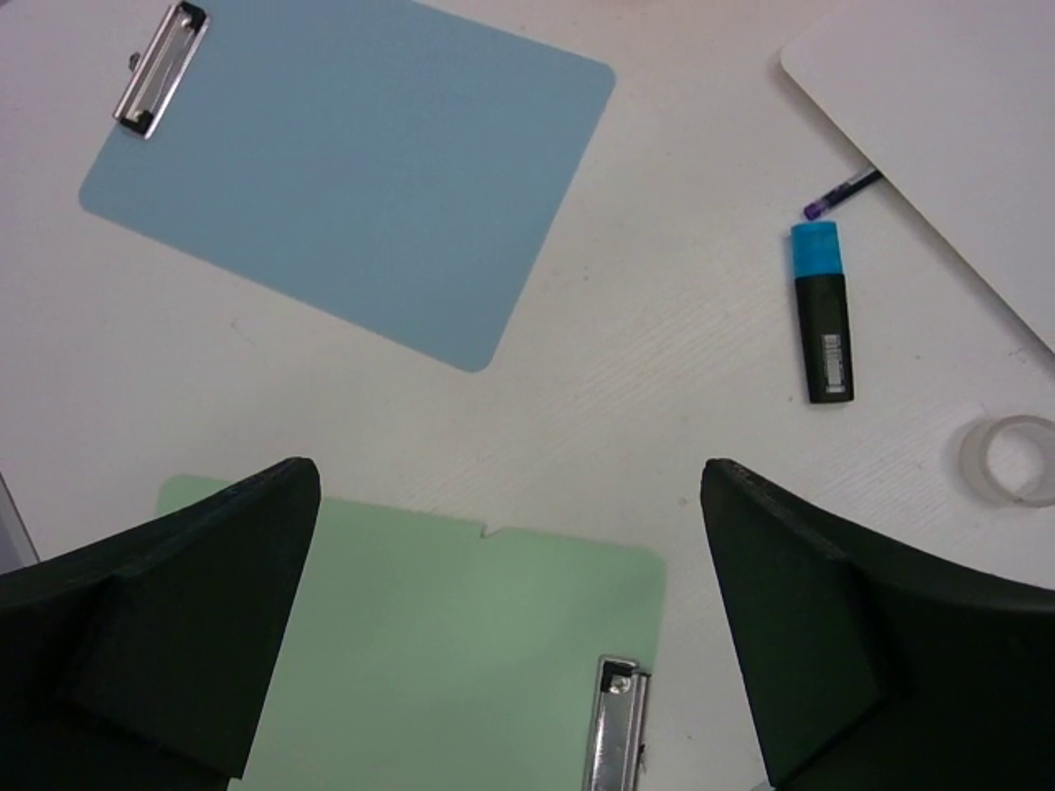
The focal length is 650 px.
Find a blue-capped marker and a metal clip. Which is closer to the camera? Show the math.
Blue-capped marker: pixel (815, 239), depth ≈ 36.5 cm
Metal clip: pixel (173, 45), depth ≈ 44.2 cm
Compare the depths: 36.5 < 44.2
Answer: blue-capped marker
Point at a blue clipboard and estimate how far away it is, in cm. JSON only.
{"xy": [371, 157], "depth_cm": 41.6}
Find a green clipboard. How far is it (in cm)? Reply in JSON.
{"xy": [437, 666], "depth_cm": 36.5}
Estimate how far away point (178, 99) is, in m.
0.436
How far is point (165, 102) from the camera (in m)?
0.436
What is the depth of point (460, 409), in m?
0.386
